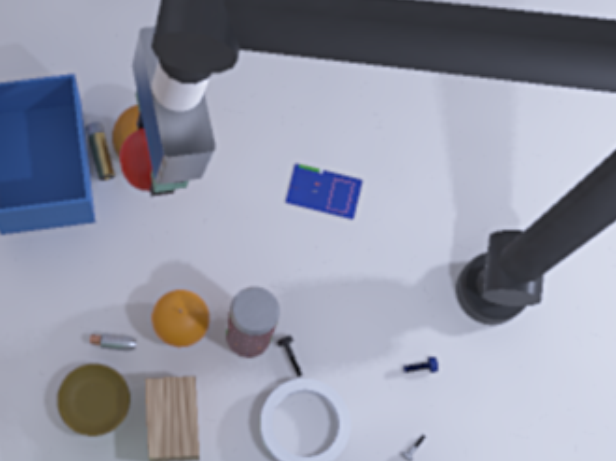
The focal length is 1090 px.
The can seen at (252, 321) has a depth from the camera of 4 feet.
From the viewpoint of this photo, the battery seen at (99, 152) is 4 feet away.
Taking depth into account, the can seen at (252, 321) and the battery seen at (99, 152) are 1 foot apart.
